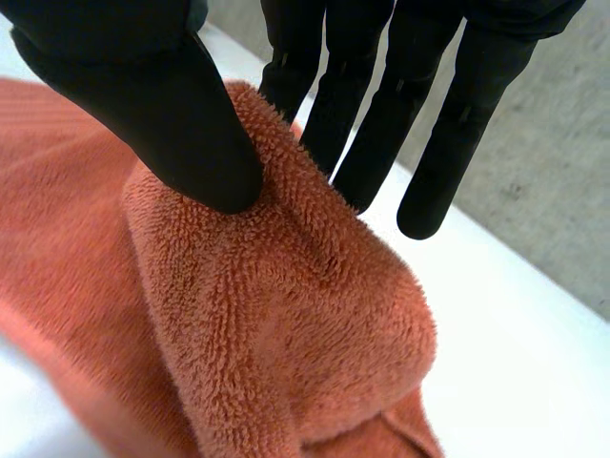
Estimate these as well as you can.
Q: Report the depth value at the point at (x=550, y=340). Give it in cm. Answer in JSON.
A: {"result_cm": 46.9}
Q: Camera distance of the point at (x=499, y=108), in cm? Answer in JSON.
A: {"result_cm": 55.2}
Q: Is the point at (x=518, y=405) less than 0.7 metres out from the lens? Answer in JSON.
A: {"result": true}
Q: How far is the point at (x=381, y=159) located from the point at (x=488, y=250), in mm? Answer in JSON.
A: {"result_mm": 497}
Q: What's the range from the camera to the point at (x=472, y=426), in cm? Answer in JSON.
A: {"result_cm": 34.8}
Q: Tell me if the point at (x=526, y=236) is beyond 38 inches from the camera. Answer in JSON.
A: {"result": false}
